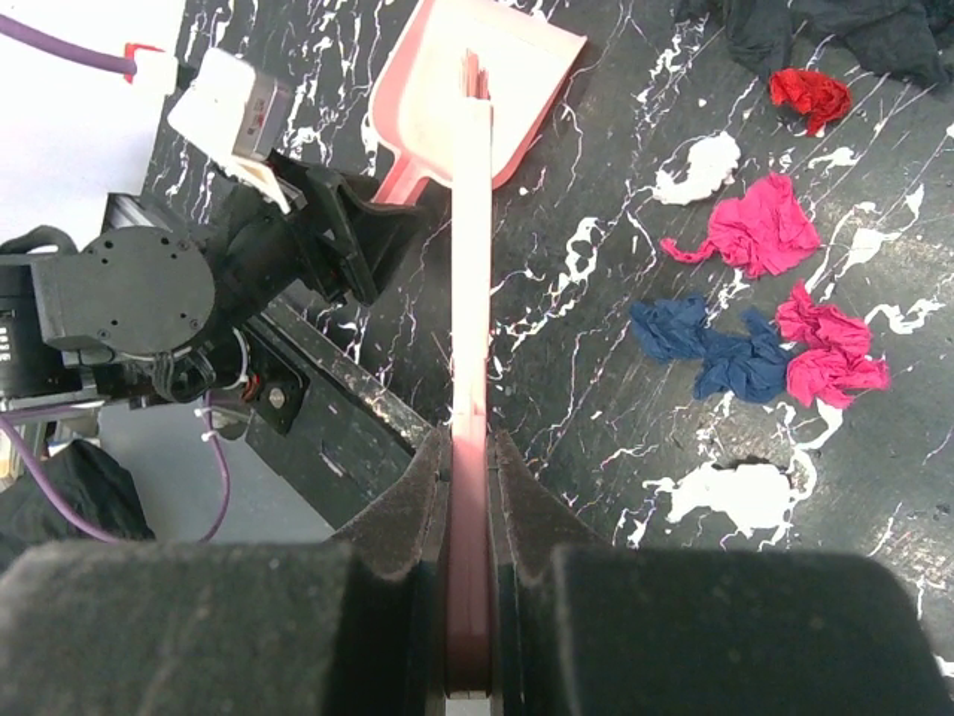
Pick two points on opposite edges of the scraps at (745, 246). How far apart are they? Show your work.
Actual size ≈ 4.7 cm
Edges: (720, 203), (762, 275)
Size in the image = √((762 − 720)² + (275 − 203)²) = 83 px
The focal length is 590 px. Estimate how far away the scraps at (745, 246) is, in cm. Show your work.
Depth = focal length × actual size / size in the image = 590 × 4.7 / 83 = 33.4 cm
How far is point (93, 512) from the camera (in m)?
0.662
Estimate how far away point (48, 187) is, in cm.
66.3
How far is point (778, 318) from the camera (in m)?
0.320
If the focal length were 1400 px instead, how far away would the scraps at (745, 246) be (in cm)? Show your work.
Depth = focal length × actual size / size in the image = 1400 × 4.7 / 83 = 79.3 cm
